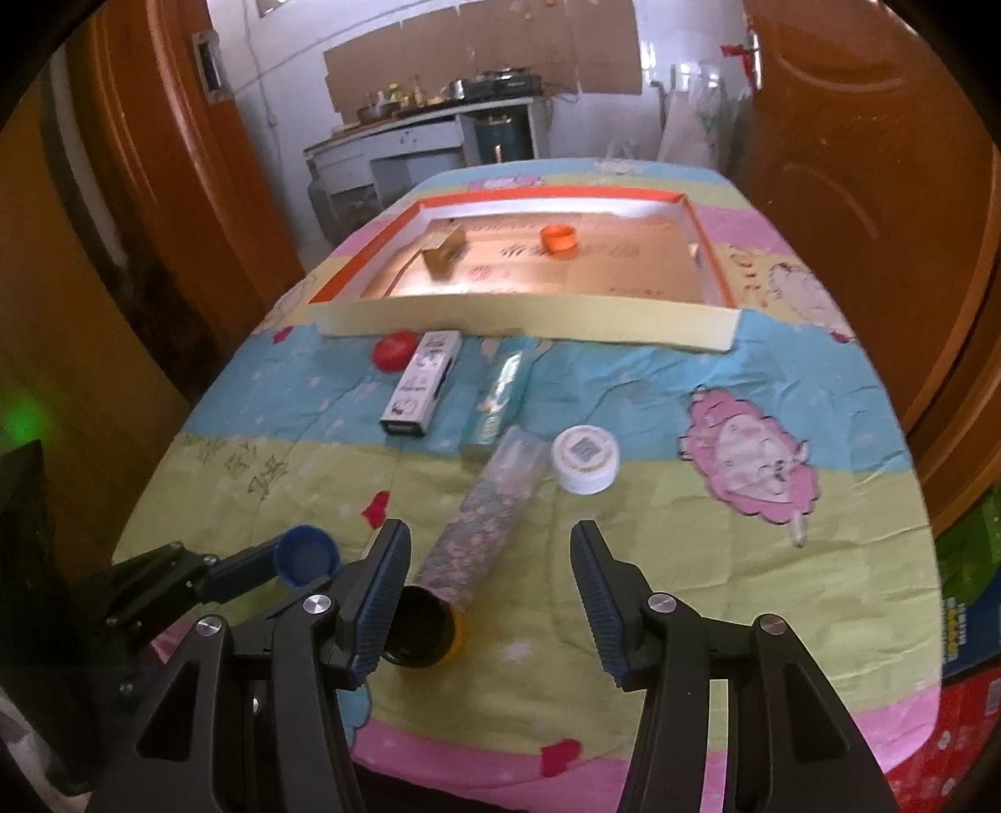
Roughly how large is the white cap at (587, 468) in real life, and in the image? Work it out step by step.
Actual size ≈ 3.2 cm
Opposite edges: (582, 424), (590, 494)
Size in pixels = sqrt((590 - 582)^2 + (494 - 424)^2) = 70 px
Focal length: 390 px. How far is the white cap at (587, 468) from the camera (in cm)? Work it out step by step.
Depth = focal length * actual size / size in pixels = 390 * 3.2 / 70 = 17.8 cm
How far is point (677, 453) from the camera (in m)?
0.168
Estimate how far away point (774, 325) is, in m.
0.213
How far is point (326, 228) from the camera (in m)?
2.072
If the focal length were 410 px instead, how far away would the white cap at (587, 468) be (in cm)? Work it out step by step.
Depth = focal length * actual size / size in pixels = 410 * 3.2 / 70 = 18.7 cm
